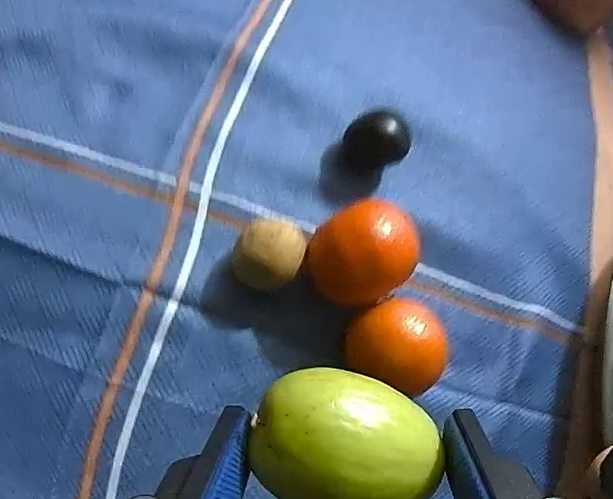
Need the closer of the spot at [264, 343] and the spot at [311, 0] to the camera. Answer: The spot at [264, 343].
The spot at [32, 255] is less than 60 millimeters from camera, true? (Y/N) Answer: N.
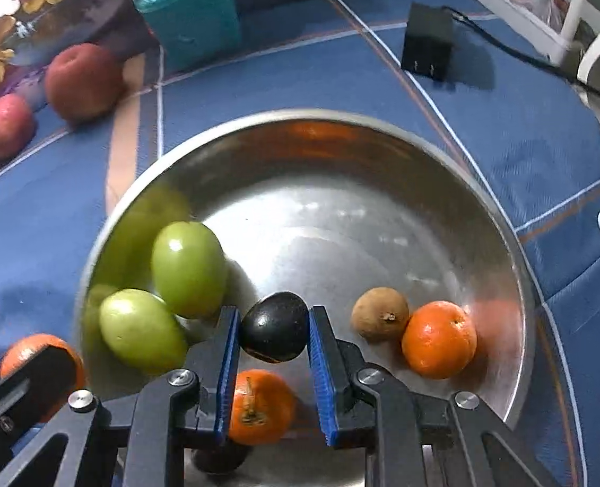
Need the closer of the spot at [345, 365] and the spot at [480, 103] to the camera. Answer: The spot at [345, 365].
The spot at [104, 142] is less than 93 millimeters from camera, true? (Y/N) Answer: N.
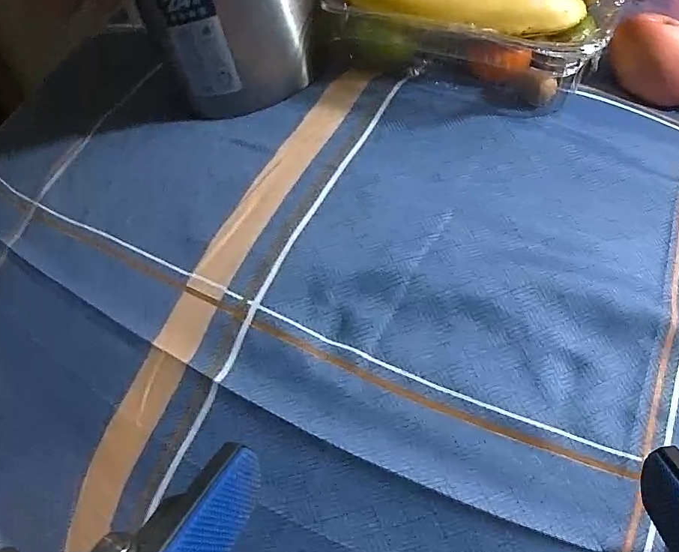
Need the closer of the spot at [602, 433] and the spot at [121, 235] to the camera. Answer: The spot at [602, 433].
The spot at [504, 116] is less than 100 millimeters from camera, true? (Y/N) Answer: N.
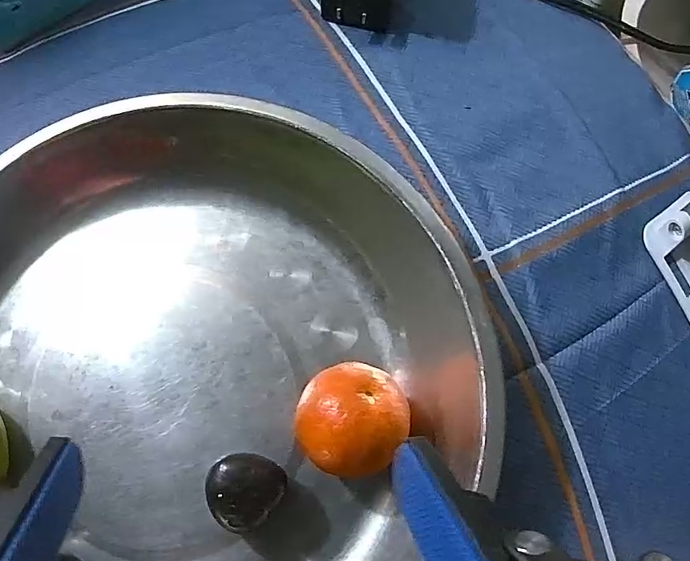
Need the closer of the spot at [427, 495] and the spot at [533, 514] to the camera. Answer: The spot at [427, 495].
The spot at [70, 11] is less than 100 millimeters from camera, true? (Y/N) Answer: N.
